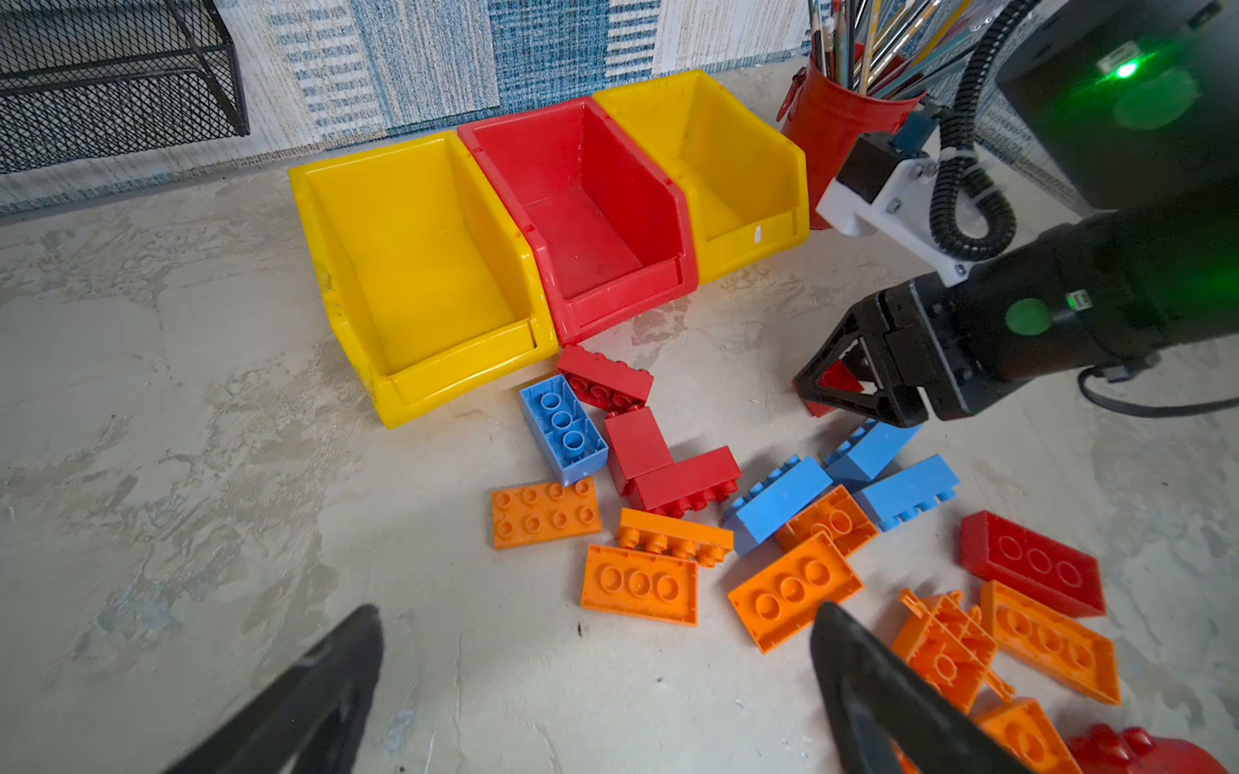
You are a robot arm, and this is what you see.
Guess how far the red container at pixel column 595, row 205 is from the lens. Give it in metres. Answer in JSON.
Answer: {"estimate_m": 0.411}
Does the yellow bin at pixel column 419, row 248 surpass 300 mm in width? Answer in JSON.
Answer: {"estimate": false}
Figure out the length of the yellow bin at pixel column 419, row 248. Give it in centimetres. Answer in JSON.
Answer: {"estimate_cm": 18.2}
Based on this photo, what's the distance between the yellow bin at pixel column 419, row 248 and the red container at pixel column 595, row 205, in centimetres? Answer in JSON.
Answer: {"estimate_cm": 16.3}
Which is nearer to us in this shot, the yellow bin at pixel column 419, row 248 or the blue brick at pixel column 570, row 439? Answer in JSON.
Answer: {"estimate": "blue brick"}
